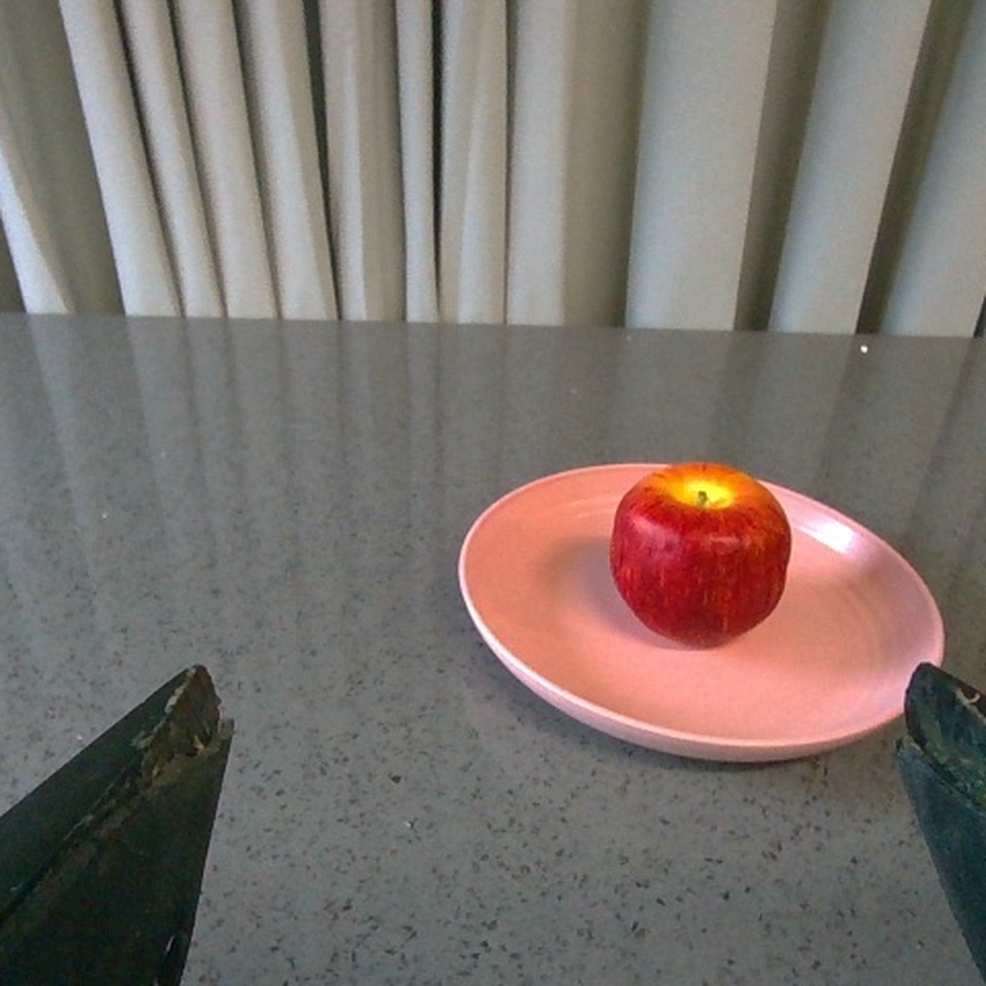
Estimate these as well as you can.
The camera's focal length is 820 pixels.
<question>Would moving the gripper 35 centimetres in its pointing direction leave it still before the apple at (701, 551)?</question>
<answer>no</answer>
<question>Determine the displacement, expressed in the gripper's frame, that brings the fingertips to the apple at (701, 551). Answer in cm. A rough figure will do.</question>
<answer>right 8 centimetres, down 10 centimetres and forward 18 centimetres</answer>
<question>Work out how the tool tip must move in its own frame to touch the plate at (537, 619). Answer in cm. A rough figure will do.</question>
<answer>right 2 centimetres, down 15 centimetres and forward 20 centimetres</answer>
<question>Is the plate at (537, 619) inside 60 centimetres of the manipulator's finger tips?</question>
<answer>yes</answer>
